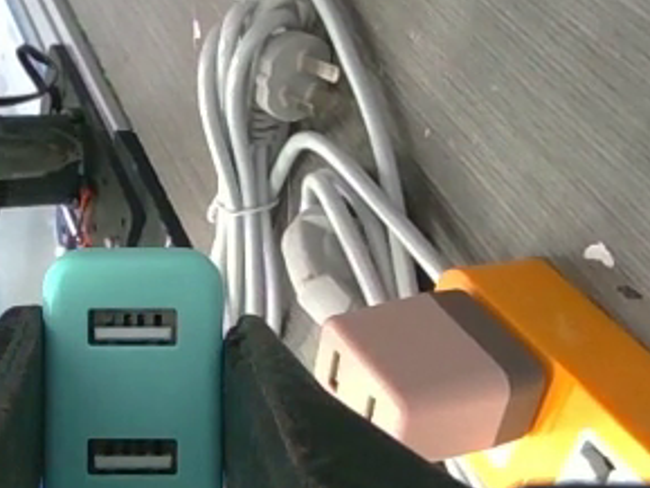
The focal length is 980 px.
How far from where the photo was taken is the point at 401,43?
1.163 ft

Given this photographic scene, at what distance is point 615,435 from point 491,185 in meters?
0.099

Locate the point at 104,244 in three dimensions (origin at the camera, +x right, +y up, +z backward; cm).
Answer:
(-14.2, 0.0, -61.2)

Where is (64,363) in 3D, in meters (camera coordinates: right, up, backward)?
(-0.036, -0.016, -0.130)

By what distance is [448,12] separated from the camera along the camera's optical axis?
1.085 ft

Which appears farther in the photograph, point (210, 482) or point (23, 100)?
point (23, 100)

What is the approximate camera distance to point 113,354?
0.132m

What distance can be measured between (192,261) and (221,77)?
0.840 ft

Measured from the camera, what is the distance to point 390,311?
268mm

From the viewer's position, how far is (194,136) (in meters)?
0.510

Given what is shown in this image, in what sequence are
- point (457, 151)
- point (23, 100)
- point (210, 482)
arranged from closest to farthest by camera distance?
point (210, 482), point (457, 151), point (23, 100)

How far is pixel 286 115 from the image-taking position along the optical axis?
38.6 centimetres

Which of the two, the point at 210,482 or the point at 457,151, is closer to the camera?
the point at 210,482

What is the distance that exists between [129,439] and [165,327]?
0.054 ft

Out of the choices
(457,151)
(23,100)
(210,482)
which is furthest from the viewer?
(23,100)

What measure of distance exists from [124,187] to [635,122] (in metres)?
0.375

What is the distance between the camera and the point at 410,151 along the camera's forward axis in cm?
35.5

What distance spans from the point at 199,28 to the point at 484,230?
0.232m

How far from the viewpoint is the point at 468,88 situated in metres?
0.326

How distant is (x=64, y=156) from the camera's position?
0.207 metres

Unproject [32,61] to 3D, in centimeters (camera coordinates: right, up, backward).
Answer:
(-23.2, 14.5, -74.1)

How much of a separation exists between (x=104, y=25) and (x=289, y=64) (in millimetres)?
287
